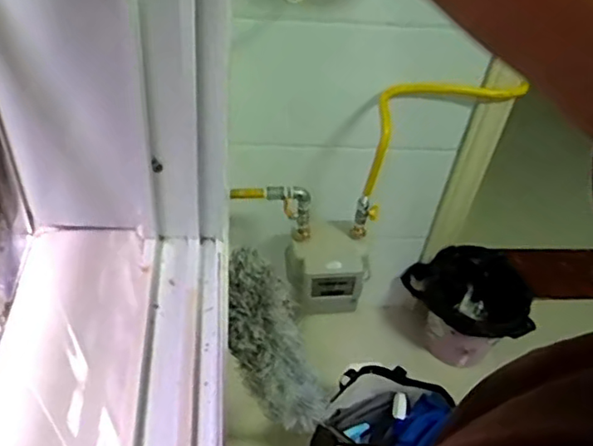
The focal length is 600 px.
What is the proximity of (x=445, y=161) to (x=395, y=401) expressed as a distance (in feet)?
1.793

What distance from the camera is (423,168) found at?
138.5 cm

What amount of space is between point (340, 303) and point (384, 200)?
0.280 m

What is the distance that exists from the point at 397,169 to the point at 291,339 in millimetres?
553

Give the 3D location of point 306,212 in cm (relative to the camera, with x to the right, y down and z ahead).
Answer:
(2.2, -2.2, 128.5)

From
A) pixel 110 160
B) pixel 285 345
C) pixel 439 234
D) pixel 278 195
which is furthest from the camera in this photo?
pixel 439 234

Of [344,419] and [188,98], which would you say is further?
[344,419]

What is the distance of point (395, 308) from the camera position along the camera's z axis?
1.715 meters

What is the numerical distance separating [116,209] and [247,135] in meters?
0.681

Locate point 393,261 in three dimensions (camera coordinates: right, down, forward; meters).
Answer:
(0.255, 0.102, 1.577)

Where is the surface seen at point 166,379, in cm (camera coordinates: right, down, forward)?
(-11.3, 13.6, 51.8)

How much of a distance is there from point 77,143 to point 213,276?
0.182 meters

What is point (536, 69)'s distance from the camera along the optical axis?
26.9 centimetres

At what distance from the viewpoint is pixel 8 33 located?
1.592ft

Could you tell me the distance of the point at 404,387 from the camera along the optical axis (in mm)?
1321

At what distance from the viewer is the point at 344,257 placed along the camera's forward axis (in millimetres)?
1325

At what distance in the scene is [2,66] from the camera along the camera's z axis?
50.4cm

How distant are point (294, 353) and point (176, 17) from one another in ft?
2.219

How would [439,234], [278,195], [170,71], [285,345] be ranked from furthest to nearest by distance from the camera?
[439,234], [278,195], [285,345], [170,71]

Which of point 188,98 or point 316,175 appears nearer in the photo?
point 188,98

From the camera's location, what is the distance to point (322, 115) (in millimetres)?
1262

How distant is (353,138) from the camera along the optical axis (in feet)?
4.237
